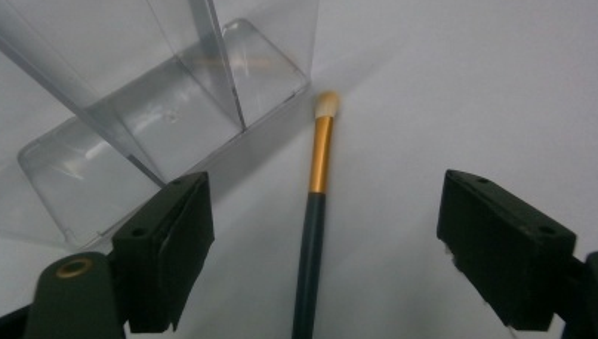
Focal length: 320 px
<question>Depth to the point at (x=168, y=70), please. Reply in plain English.</question>
<answer>The point at (x=168, y=70) sits about 15.4 centimeters away.</answer>
<question>Depth to the point at (x=376, y=15), please. Reply in plain English.</question>
<answer>The point at (x=376, y=15) sits about 17.3 centimeters away.</answer>
<question>Depth to the point at (x=406, y=237), please. Reply in plain English.</question>
<answer>The point at (x=406, y=237) sits about 13.0 centimeters away.</answer>
<question>Depth to the point at (x=59, y=42), please. Reply in plain English.</question>
<answer>The point at (x=59, y=42) sits about 15.8 centimeters away.</answer>
<question>Depth to the point at (x=258, y=15), please. Reply in plain English.</question>
<answer>The point at (x=258, y=15) sits about 17.0 centimeters away.</answer>
<question>Depth to the point at (x=80, y=151), please. Reply in plain English.</question>
<answer>The point at (x=80, y=151) sits about 13.8 centimeters away.</answer>
<question>The point at (x=237, y=230) from the point at (x=406, y=237), distance? Reply in plain English.</question>
<answer>Just about 6.8 centimeters.</answer>
